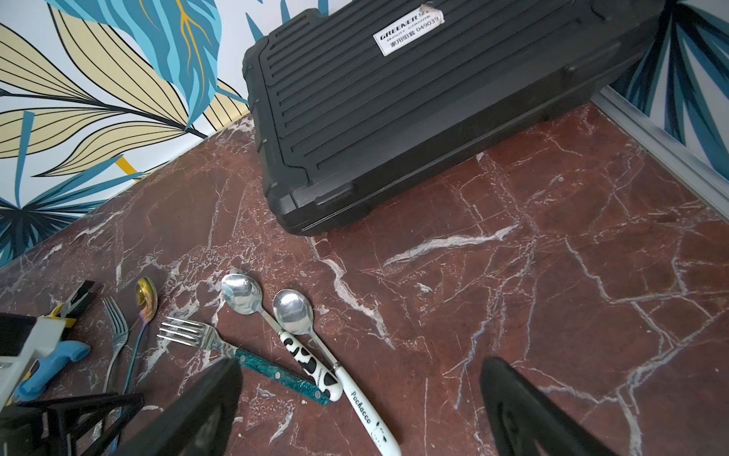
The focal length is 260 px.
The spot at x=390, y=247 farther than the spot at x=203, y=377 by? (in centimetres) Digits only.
19.1

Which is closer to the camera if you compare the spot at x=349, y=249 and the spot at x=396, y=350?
spot at x=396, y=350

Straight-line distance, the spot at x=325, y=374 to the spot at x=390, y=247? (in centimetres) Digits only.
12.8

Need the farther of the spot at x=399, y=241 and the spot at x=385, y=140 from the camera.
spot at x=399, y=241

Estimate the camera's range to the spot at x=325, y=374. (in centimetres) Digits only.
23.3

